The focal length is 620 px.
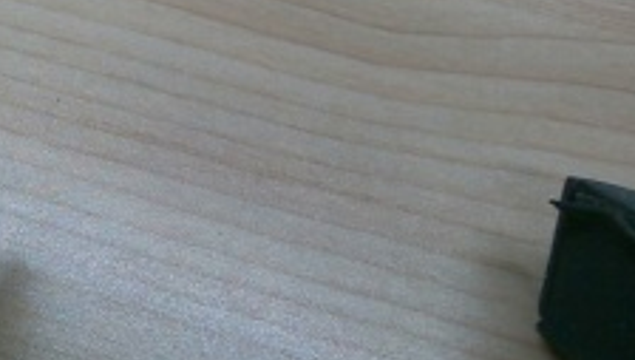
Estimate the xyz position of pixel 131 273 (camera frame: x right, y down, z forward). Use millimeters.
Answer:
(-31, 16, 99)

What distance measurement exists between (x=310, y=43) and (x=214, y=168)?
0.109ft

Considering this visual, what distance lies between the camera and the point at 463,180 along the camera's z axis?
116 millimetres

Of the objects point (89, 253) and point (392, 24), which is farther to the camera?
point (392, 24)

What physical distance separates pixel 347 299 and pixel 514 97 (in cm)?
5.2

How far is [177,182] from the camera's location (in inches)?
4.21

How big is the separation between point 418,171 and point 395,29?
0.03 meters

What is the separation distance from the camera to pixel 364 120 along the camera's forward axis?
0.12m

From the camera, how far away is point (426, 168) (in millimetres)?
116

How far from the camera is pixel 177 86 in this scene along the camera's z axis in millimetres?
115

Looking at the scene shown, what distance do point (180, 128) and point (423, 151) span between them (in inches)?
1.76

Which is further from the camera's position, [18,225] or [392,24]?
[392,24]

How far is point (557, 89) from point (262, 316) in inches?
2.84

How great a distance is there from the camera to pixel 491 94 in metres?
0.12

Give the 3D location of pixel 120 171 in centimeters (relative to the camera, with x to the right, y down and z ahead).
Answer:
(-3.5, -0.1, 10.6)

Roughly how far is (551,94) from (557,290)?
0.166 ft

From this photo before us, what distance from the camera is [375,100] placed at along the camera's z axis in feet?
0.39

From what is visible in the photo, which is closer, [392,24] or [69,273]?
[69,273]

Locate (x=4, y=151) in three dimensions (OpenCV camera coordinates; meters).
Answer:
(-0.057, -0.005, 0.104)

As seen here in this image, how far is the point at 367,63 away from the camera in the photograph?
12.3 centimetres

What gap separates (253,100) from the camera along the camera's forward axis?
116 mm
